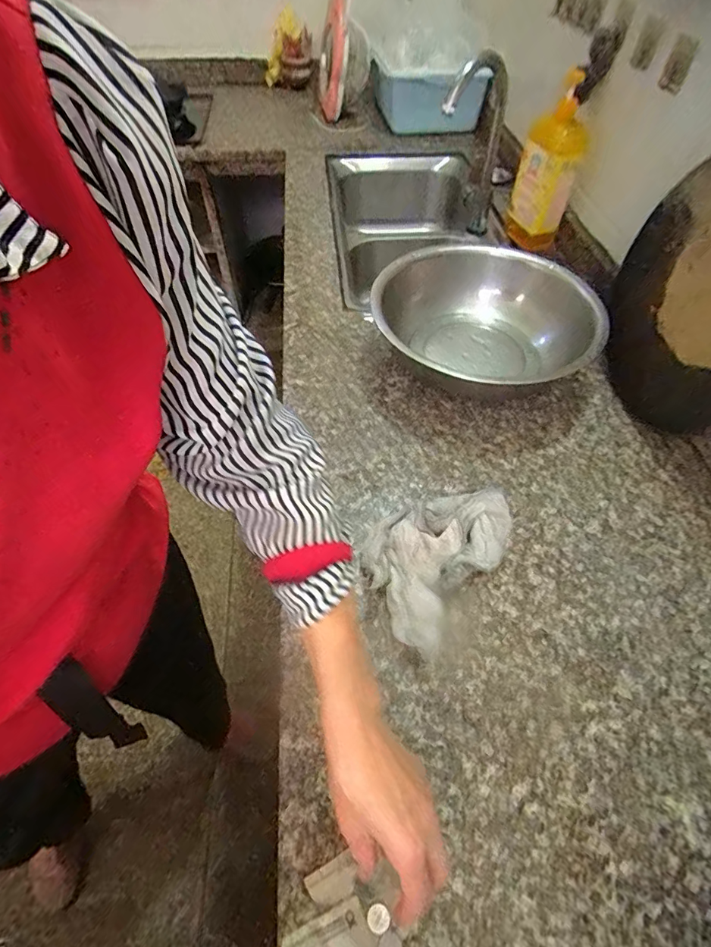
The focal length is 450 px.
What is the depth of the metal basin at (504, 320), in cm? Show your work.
Edges: (370, 308), (609, 332)
True size: about 39.0 cm
Size in the image = sqrt((609 - 370)^2 + (332 - 308)^2) = 240 px
Distance from the camera = focal length * true size / size in the image = 450 * 39.0 / 240 = 73.1 cm
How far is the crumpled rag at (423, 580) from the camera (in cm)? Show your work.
Edges: (496, 489), (395, 638)
True size: about 21.4 cm
Size in the image = sqrt((496 - 395)^2 + (638 - 489)^2) = 180 px
Distance from the camera = focal length * true size / size in the image = 450 * 21.4 / 180 = 53.5 cm
